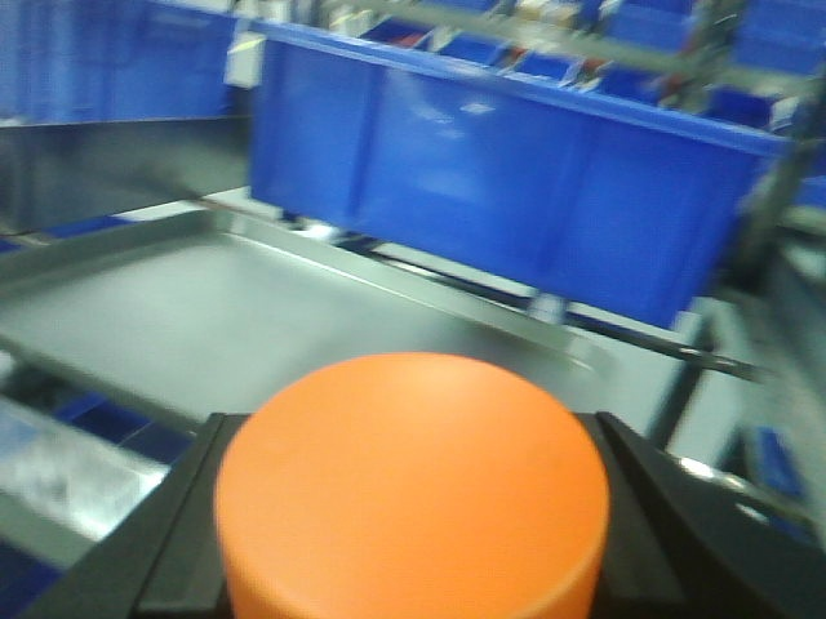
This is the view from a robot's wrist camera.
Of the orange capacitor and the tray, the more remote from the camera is the tray.
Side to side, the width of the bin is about one hundred sixty-nine millimetres.
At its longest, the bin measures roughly four hundred forty-one millimetres.
